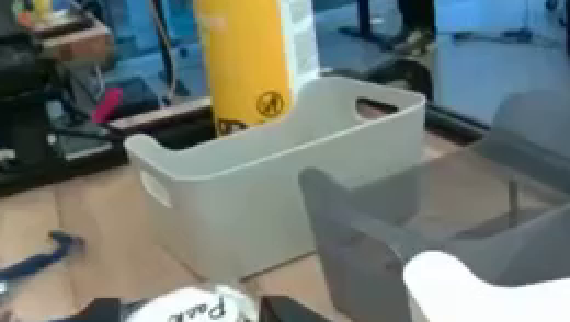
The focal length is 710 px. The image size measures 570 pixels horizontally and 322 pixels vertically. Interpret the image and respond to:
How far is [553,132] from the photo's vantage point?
502 mm

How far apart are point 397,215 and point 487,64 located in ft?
12.310

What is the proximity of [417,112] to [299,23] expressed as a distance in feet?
0.612

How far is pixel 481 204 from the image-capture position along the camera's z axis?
514 millimetres

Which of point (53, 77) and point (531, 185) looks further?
point (53, 77)

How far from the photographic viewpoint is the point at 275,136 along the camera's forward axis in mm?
617

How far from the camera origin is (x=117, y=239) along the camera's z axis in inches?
22.40

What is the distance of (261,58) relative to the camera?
25.63 inches

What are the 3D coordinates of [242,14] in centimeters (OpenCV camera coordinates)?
(-4.0, -12.7, 63.8)

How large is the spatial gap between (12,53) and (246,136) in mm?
264

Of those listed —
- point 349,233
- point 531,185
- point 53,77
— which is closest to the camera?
point 349,233

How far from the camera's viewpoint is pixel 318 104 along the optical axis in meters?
0.630

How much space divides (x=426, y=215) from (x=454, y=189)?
0.027 metres

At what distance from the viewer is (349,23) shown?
4.821 meters

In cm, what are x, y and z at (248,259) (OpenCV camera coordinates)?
(-2.5, 6.6, 48.2)

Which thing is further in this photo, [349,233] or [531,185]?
[531,185]

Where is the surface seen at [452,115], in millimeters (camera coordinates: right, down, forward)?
(143, -39, 682)

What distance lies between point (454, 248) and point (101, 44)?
1545mm

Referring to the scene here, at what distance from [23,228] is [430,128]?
0.388 metres

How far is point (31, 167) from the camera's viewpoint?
0.725m

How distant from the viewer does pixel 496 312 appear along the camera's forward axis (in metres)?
0.304

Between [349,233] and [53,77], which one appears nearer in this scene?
[349,233]

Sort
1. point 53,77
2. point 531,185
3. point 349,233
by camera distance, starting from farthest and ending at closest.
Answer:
point 53,77 → point 531,185 → point 349,233
